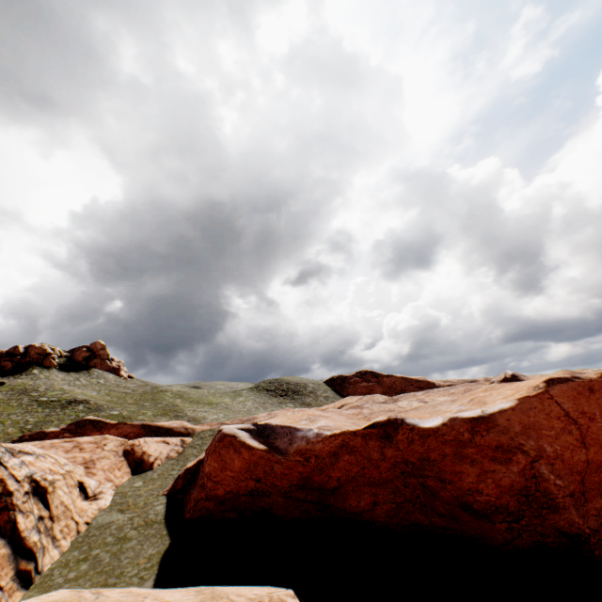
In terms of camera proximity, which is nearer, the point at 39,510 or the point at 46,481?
the point at 39,510

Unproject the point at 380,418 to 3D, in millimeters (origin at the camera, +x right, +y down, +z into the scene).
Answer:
(4501, 6632, 17047)

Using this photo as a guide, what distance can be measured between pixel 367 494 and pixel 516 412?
367 inches

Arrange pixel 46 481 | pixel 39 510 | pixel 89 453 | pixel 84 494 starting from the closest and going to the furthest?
pixel 39 510, pixel 46 481, pixel 84 494, pixel 89 453

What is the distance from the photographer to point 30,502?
1586 centimetres

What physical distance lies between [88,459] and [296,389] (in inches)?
1555

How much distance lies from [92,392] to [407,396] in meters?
53.2

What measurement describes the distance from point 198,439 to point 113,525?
14554 mm

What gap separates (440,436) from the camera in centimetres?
1562

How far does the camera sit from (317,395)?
193ft

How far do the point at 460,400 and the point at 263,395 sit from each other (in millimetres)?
45187

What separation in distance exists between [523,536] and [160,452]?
28.0 metres

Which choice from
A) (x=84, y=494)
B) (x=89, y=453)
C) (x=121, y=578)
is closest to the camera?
(x=121, y=578)

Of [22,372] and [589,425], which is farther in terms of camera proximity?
[22,372]

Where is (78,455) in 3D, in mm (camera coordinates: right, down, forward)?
(-18153, 12627, 24562)

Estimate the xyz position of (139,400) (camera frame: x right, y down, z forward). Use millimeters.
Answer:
(-27484, 16907, 51281)

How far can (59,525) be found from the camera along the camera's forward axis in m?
17.0

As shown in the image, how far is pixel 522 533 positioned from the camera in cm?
1526

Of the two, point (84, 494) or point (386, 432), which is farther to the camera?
point (84, 494)

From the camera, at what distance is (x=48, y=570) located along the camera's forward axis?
14.9 metres

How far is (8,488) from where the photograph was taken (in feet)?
50.8

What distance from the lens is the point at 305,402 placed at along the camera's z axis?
55.5 meters

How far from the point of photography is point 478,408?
1714 centimetres
